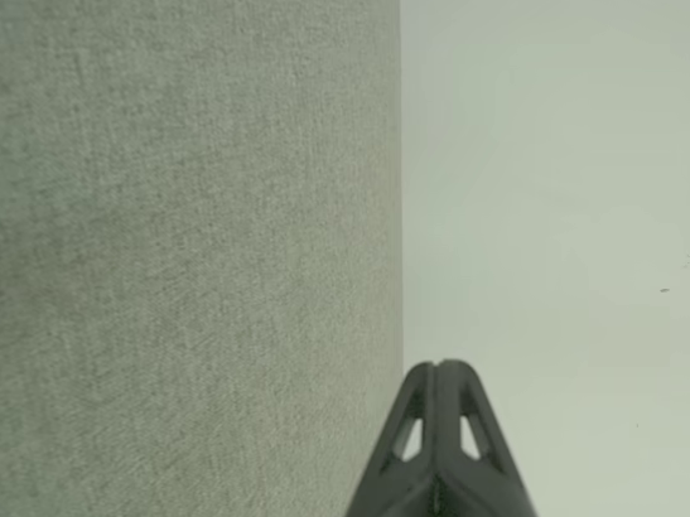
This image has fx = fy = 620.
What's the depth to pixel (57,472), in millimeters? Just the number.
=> 122
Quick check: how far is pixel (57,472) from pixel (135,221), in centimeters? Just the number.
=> 5.5
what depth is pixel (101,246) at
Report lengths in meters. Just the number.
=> 0.134
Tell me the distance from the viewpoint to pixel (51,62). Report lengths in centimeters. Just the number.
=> 12.1
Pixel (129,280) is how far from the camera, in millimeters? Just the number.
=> 142
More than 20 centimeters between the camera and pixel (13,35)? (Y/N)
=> N
